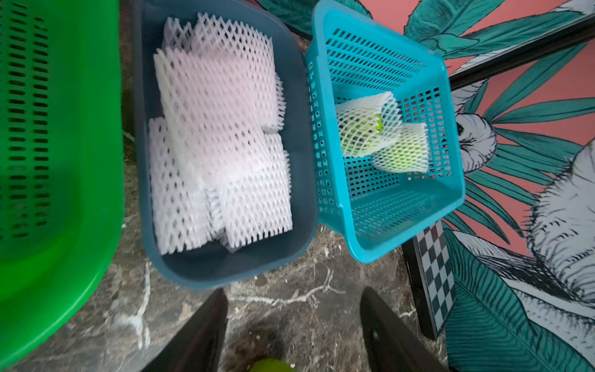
> Is pixel 63,316 out past 0.043 meters from the camera? (Y/N)
Y
> i need the depth for pixel 227,258
Use metres. Leave out the unit.
0.199
> Find the depth of pixel 535,157. Use metres. Leave out the unit.
0.451
> What's the depth of pixel 45,149 in this frame? Use metres. Leave out the unit.
0.164
> From where this photo was taken, how far away is pixel 234,189? Use metres. Leave out the unit.
0.194
